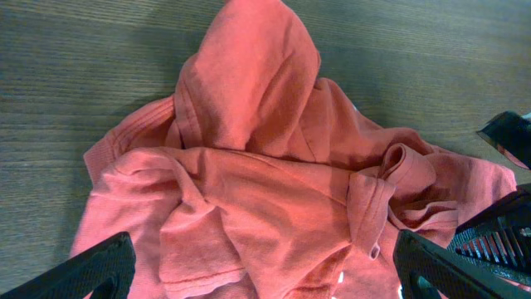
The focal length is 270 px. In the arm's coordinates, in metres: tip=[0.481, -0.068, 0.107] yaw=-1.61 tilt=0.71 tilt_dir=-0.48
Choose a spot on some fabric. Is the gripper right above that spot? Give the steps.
Fabric: at (262, 190)
Where the gripper would land: (220, 224)
Offset right in the image ≈ 0.028 m
Offset up in the image ≈ 0.021 m
Image right, in the arm's axes = (cos(yaw), sin(yaw)) = (cos(-1.61), sin(-1.61)) = (-0.039, -0.999)
Image up, in the arm's axes = (-sin(yaw), cos(yaw)) = (0.999, -0.039)
Move = offset right * image right + offset up * image up = 0.028 * (-0.039, -0.999) + 0.021 * (0.999, -0.039) = (0.020, -0.029) m
Target = tip + move = (0.481, -0.068) + (0.020, -0.029) = (0.501, -0.097) m
Length of the move = sqrt(0.020^2 + (-0.029)^2) = 0.035 m
Lined up (within 0.02 m)? 0.035 >= 0.02, so no
